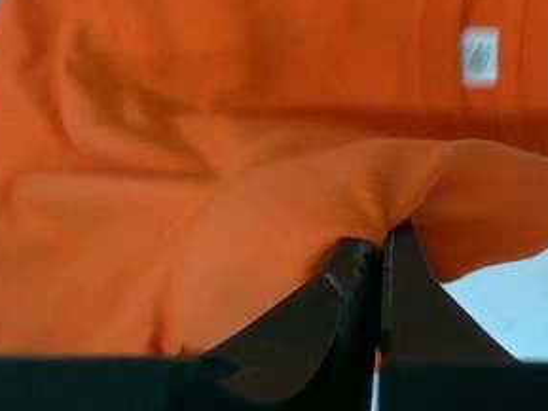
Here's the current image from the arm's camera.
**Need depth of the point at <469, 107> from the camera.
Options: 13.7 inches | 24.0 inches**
13.7 inches

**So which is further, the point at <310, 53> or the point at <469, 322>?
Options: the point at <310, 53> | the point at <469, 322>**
the point at <310, 53>

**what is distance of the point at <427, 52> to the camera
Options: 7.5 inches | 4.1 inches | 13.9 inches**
13.9 inches

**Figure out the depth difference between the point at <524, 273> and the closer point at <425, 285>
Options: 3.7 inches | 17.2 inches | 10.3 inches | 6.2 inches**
10.3 inches

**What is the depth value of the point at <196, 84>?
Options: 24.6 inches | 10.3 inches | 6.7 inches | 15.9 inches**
15.9 inches

